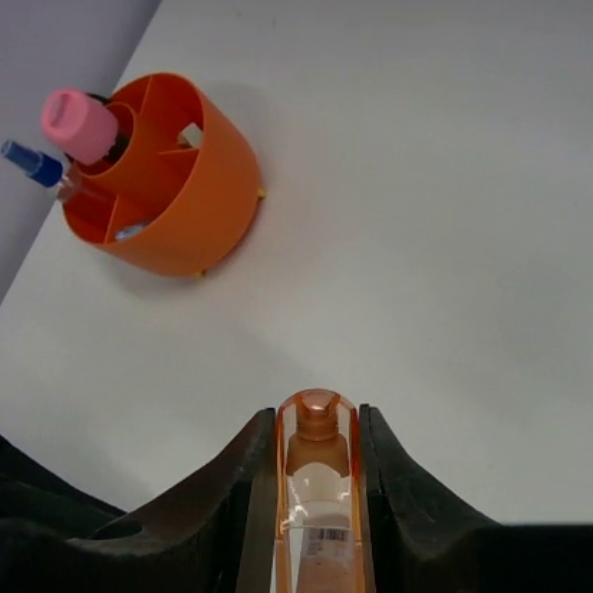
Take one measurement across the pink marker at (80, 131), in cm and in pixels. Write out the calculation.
Actual size ≈ 4.2 cm
Edges: (66, 154), (99, 104)
Size in pixels = √((99 - 66)² + (154 - 104)²) = 60 px
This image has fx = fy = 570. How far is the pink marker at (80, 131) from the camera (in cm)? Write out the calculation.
Depth = focal length · actual size / size in pixels = 570 · 4.2 / 60 = 39.9 cm
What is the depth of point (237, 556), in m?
0.085
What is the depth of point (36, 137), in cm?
59.7
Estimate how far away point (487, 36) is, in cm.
42.9
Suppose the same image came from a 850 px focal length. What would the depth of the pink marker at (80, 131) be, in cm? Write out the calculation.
Depth = focal length · actual size / size in pixels = 850 · 4.2 / 60 = 59.5 cm
